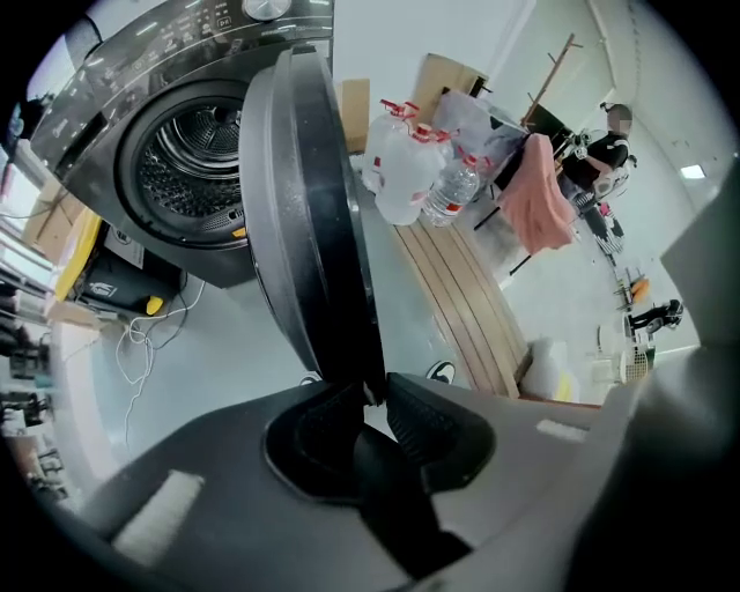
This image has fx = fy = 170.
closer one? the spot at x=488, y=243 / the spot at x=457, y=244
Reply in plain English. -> the spot at x=457, y=244
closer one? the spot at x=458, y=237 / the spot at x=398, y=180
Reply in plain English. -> the spot at x=398, y=180
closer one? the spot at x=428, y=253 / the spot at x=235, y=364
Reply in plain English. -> the spot at x=235, y=364
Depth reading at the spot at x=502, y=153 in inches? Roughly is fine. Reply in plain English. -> 32 in.
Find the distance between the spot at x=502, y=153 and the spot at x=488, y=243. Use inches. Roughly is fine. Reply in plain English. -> Estimated: 31 in.
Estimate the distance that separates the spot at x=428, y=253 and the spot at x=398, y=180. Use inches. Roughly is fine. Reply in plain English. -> It comes to 20 in.
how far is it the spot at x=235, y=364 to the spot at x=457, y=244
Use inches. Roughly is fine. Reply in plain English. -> They're about 57 in apart.
